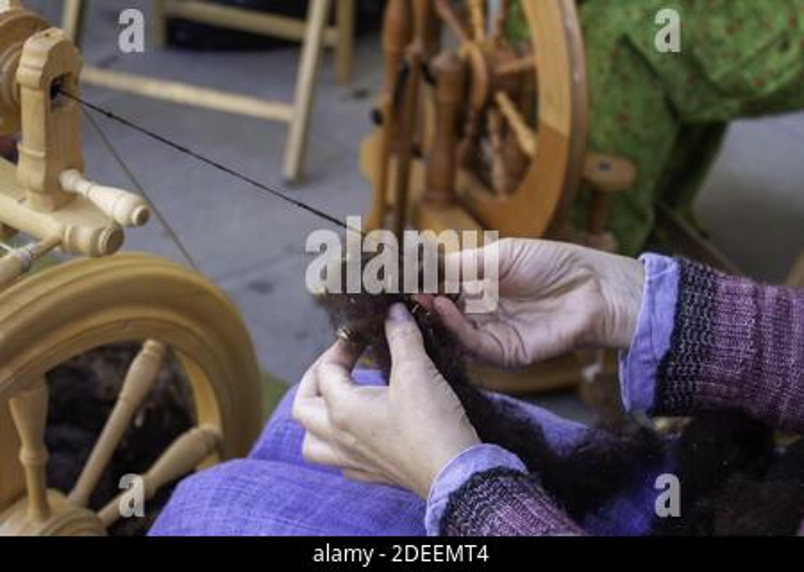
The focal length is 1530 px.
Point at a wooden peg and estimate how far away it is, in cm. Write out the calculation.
Position in the image: (445, 127)
Edge pixels: (438, 204), (451, 52)
Apparent size = √((451 - 438)² + (204 - 52)²) = 153 px
True size ≈ 17.7 cm
Distance from the camera = focal length · true size / apparent size = 1530 · 17.7 / 153 = 177.0 cm
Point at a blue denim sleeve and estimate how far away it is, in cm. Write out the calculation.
Position in the image: (649, 333)
Edge pixels: (633, 410), (665, 256)
Apparent size = √((665 - 633)² + (410 - 256)²) = 157 px
True size ≈ 11.7 cm
Distance from the camera = focal length · true size / apparent size = 1530 · 11.7 / 157 = 114.0 cm
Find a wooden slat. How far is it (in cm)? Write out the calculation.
Position in the image: (188, 93)
Edge pixels: (81, 74), (292, 115)
Apparent size = √((292 - 81)² + (115 - 74)²) = 215 px
True size ≈ 33.2 cm
Distance from the camera = focal length · true size / apparent size = 1530 · 33.2 / 215 = 236.3 cm
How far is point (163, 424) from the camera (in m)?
1.564
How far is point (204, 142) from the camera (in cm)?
249.1
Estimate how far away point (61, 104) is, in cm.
105.1
